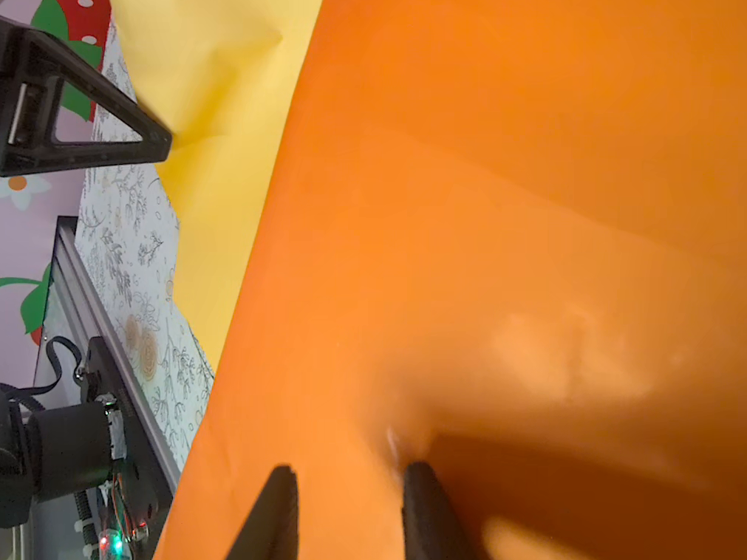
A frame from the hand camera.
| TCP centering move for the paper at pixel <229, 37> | Left 0.054 m, up 0.056 m. |
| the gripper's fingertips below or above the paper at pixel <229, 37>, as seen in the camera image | Below. |
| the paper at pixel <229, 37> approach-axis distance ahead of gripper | 0.160 m. |
